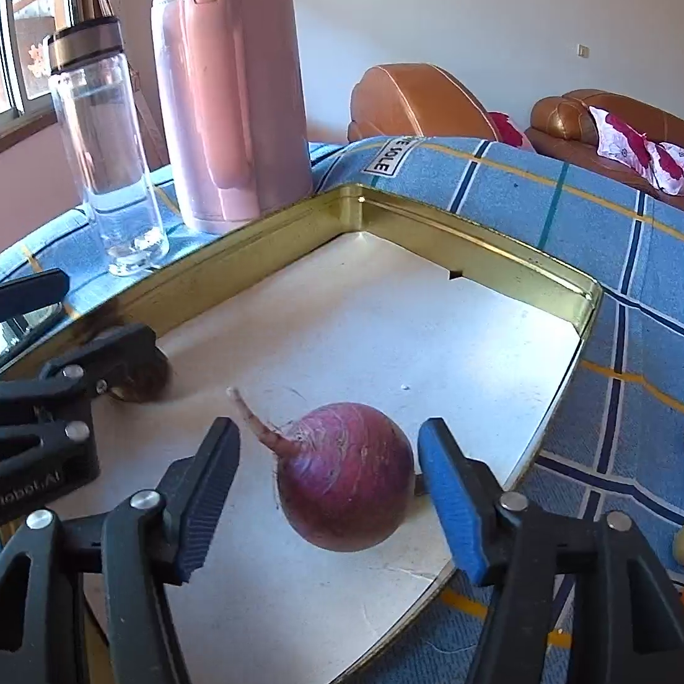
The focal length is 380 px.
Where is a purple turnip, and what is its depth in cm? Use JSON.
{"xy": [344, 458], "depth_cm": 10.9}
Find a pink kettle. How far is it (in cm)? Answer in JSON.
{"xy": [223, 33], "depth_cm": 17.2}
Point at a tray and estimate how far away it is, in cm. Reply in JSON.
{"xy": [368, 295], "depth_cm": 23.8}
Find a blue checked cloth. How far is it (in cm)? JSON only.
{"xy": [633, 385], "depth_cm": 17.2}
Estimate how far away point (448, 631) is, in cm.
10.2
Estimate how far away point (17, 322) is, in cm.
23.7
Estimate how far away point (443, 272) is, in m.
0.250
